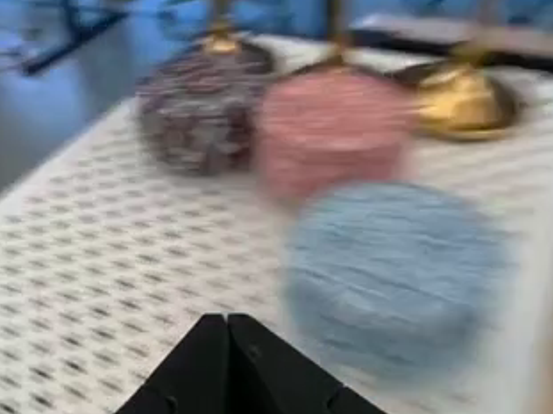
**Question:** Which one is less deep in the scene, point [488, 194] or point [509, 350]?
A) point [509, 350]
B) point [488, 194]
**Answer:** A

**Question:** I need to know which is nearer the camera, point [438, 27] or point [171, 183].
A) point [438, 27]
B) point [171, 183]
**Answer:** B

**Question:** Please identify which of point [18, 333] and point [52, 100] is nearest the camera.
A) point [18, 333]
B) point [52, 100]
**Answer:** A

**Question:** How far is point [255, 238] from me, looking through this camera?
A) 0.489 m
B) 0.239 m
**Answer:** B

